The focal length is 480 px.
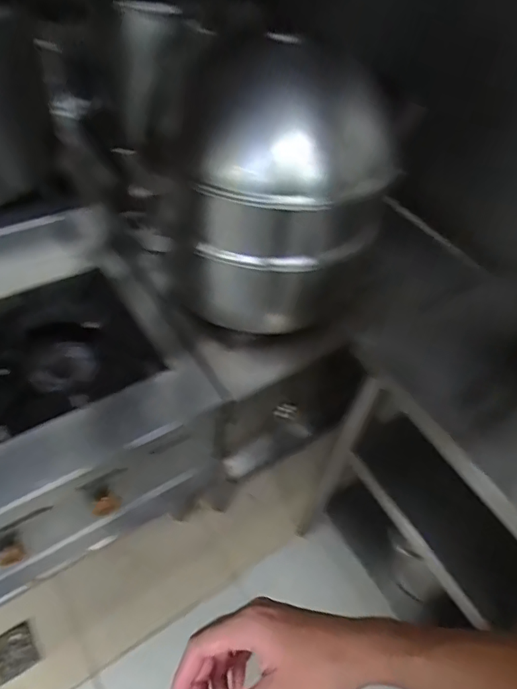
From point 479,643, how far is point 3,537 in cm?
68.2

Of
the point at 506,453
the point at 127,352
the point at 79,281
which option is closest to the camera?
the point at 506,453

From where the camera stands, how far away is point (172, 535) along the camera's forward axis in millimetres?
1376

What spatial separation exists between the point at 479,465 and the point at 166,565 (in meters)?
1.001

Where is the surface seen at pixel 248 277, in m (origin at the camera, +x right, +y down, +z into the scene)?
(-0.016, -0.103, 0.731)

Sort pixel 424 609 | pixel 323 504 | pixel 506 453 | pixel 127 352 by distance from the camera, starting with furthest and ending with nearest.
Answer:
pixel 323 504 → pixel 424 609 → pixel 127 352 → pixel 506 453

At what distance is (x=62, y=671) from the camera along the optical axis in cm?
116.9

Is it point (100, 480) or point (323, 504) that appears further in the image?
point (323, 504)

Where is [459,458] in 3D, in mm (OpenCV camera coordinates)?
(281, 159, 666)

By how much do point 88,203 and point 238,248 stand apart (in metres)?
0.443

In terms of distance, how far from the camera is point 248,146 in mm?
741

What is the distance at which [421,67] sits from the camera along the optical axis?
2.198ft

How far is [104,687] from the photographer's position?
113.0 cm

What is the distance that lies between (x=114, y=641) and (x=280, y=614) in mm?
1092

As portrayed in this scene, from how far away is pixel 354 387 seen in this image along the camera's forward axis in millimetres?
1028

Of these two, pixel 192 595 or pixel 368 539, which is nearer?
pixel 368 539

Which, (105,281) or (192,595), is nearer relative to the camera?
(105,281)

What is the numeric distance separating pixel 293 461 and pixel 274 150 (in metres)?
0.910

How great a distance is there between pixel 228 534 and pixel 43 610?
504 millimetres

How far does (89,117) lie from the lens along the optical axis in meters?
1.159

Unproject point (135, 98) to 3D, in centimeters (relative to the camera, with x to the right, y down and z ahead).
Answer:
(-24.2, -48.5, 94.1)

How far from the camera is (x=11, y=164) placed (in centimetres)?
89.5

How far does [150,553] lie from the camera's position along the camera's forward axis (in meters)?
1.346
